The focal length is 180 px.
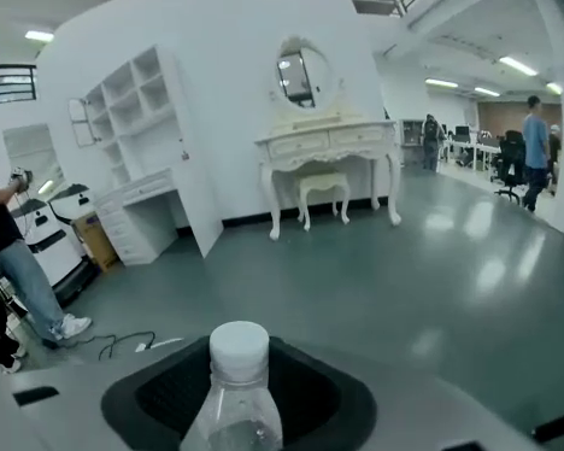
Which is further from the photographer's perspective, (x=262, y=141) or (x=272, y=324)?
(x=262, y=141)

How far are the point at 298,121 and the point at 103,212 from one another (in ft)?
6.106

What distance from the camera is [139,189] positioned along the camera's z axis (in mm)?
1109

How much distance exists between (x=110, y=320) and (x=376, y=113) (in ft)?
8.397

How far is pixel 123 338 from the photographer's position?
2.054 ft

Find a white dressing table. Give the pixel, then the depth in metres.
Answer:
[327, 144], 1.196 metres

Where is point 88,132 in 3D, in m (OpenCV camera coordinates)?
(-1.866, -1.065, 1.137)

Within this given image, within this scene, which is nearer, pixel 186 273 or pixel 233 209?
pixel 186 273

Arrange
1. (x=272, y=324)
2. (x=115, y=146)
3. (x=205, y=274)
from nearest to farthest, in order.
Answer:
(x=272, y=324)
(x=205, y=274)
(x=115, y=146)

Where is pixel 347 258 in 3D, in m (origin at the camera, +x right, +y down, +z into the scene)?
(0.401, 0.192, 1.098)

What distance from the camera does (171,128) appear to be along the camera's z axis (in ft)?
4.614

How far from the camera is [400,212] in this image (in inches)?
62.60

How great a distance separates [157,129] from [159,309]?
160.5 centimetres

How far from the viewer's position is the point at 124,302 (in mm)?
906

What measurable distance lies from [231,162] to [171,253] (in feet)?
3.445

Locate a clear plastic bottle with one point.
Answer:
(236, 427)

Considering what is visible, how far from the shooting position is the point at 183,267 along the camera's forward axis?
126.3cm

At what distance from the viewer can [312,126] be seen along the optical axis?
1.393 m

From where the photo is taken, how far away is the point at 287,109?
4.687 ft
